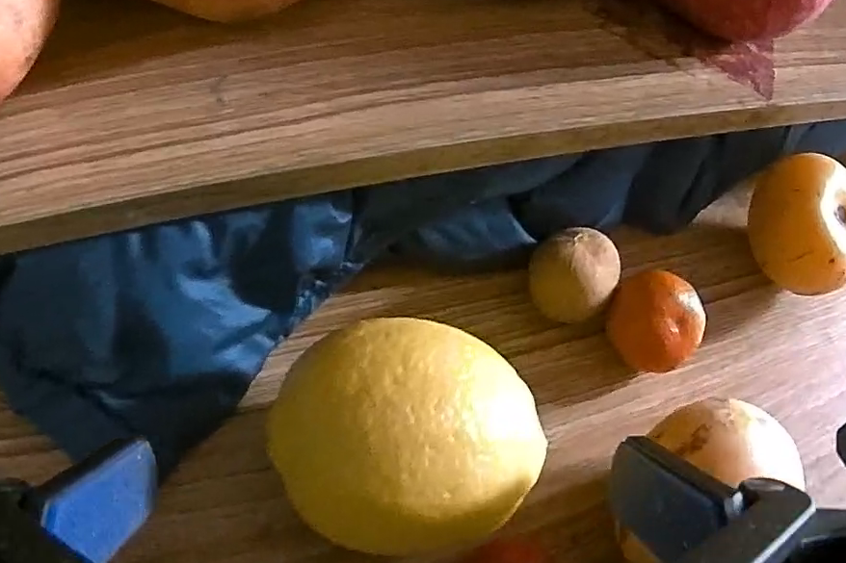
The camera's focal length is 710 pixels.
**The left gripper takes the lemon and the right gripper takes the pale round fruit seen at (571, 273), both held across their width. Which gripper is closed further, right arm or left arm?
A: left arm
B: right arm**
B

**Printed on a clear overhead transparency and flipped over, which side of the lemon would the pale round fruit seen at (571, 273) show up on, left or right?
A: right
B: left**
B

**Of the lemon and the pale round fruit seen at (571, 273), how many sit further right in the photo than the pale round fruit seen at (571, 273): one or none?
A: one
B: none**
B

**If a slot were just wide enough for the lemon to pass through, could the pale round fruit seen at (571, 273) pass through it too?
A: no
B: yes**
B

